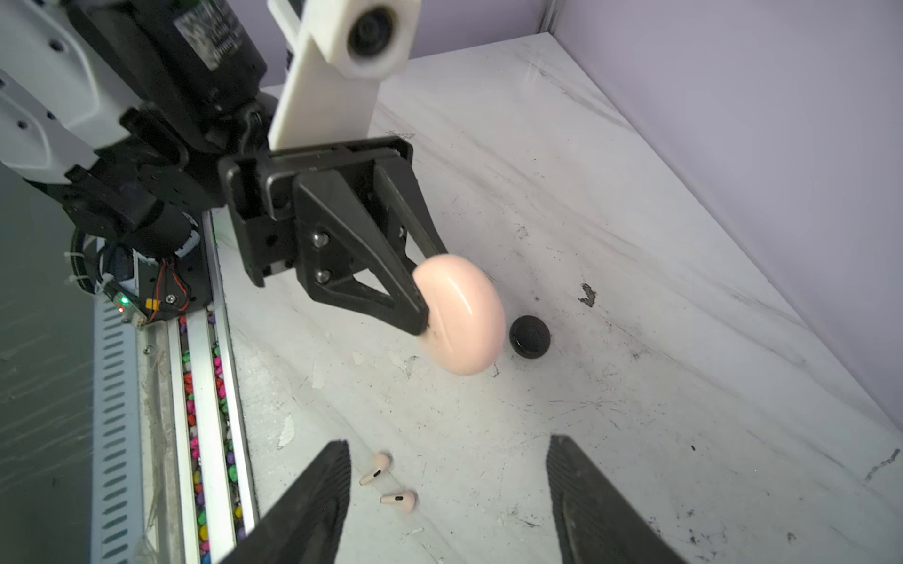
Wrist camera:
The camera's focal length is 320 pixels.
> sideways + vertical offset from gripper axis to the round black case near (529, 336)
right: 10.3 centimetres and down: 14.6 centimetres
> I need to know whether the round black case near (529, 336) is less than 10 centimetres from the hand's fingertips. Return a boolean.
false
